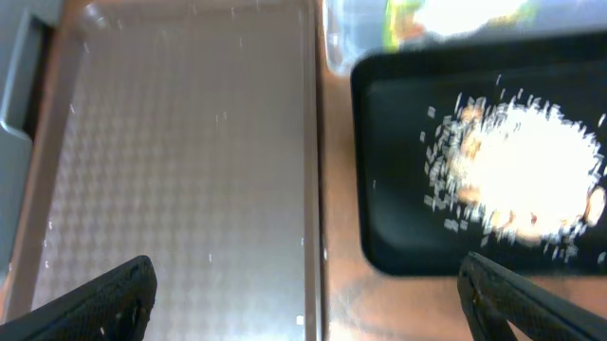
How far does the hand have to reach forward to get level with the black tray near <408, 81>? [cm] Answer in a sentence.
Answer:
The remaining forward travel before the fingers are even with the black tray near <408, 81> is 23.1 cm.
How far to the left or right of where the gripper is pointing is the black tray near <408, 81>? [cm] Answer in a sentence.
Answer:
The TCP must translate sideways to align with the black tray near <408, 81>, by 10.1 cm to the right.
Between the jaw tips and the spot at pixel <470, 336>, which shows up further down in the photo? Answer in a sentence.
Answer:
In the photo, the spot at pixel <470, 336> appears further down.
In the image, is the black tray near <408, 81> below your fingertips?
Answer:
No.
